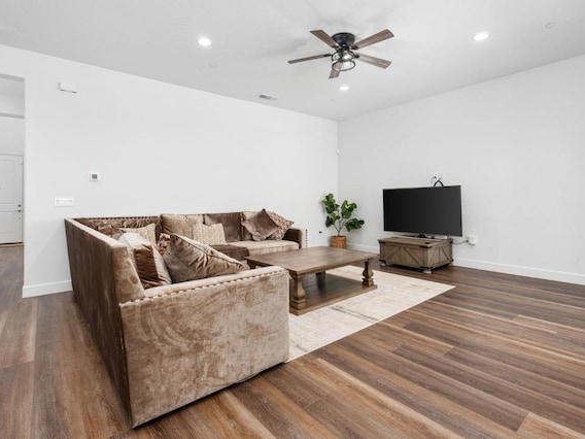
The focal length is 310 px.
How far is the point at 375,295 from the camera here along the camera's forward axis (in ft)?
11.2

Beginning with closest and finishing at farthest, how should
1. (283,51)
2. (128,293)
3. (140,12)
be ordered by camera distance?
(128,293), (140,12), (283,51)

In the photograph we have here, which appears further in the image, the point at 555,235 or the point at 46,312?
the point at 555,235

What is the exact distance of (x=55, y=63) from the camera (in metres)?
3.64

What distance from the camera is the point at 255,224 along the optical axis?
16.0ft

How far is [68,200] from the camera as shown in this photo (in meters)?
3.75

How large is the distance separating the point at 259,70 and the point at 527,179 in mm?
3916

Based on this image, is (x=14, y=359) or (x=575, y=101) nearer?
(x=14, y=359)

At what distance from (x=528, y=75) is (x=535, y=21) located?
1393 mm

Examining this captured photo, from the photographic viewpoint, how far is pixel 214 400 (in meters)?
1.64

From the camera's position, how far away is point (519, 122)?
165 inches

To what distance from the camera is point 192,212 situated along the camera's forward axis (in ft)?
15.6

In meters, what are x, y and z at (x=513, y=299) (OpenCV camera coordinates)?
(2.35, 0.85, 3.25)

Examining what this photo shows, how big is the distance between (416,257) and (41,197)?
493 centimetres

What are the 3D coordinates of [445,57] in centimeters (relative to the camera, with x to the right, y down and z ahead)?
(185, -196, 369)

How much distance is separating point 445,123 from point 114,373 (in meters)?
5.34

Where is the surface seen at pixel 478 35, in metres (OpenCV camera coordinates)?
(1.95, -1.92, 3.19)

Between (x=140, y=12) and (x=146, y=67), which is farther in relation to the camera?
(x=146, y=67)

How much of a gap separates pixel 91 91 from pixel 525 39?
5104mm

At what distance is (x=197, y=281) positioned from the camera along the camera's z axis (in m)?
1.64

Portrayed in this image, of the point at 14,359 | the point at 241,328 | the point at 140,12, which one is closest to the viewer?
the point at 241,328

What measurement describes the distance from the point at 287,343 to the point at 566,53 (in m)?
4.63

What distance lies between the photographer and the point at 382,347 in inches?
87.2
